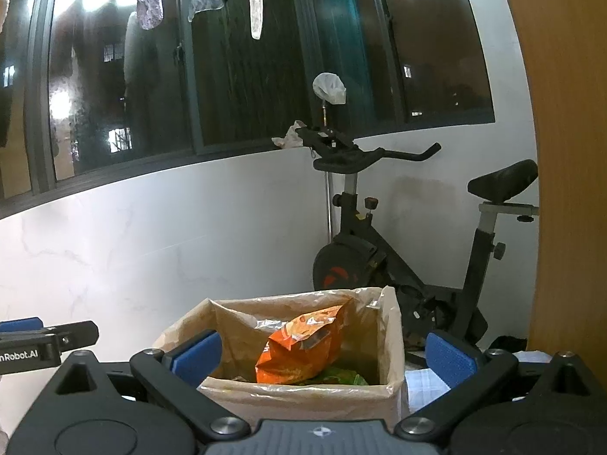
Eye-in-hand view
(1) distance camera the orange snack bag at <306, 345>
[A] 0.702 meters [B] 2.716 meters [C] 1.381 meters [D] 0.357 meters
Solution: D
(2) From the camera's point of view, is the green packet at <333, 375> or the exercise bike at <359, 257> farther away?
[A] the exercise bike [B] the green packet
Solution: A
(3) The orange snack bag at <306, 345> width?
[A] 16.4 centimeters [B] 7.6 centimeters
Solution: B
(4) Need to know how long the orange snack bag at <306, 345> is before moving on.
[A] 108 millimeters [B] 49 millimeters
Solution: A
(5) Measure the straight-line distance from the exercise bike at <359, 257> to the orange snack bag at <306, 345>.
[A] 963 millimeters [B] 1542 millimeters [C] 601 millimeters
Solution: A
